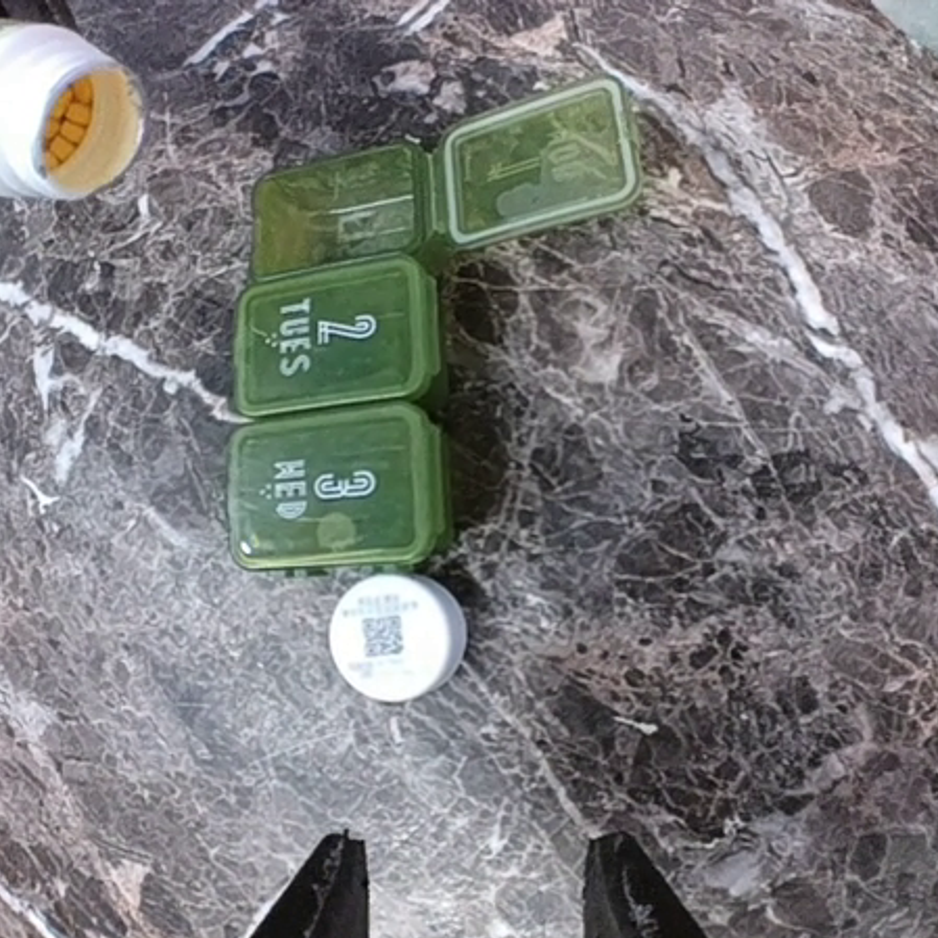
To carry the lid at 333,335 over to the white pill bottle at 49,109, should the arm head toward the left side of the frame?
yes
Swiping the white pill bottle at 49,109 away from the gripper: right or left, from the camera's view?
left
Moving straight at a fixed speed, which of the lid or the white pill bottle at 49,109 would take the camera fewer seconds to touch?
the white pill bottle
